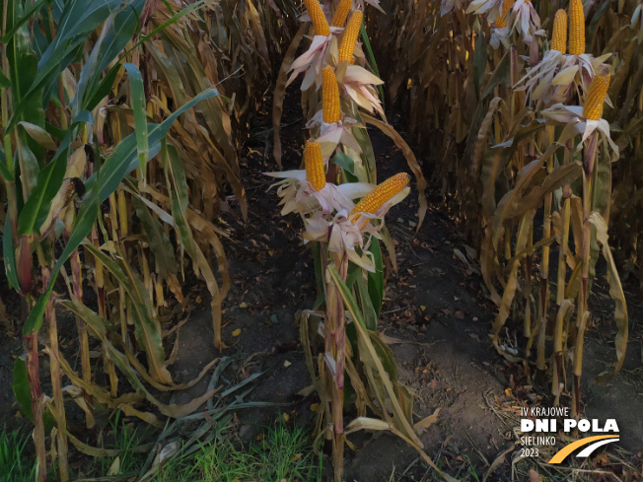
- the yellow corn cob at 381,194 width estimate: 0.04 m
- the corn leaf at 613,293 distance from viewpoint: 2.23 m
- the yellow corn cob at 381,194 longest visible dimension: 0.17 m
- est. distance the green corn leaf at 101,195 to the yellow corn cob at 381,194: 0.68 m
